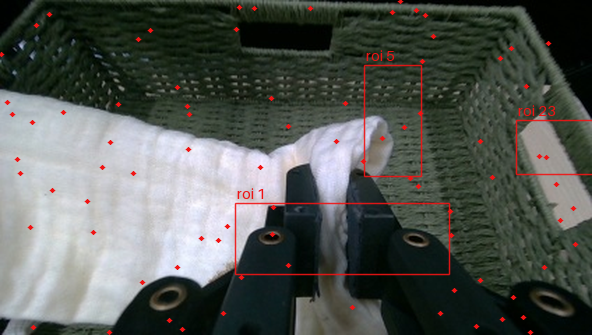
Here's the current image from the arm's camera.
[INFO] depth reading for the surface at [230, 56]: 28.4 cm
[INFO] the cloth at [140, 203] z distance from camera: 8.7 cm
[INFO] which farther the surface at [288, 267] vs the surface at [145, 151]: the surface at [145, 151]
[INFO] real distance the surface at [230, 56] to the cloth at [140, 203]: 22.8 cm
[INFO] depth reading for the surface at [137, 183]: 8.8 cm
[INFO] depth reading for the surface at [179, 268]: 8.4 cm
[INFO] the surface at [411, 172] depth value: 29.3 cm
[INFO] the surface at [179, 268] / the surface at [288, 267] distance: 4.1 cm
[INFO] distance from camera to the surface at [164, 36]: 26.7 cm
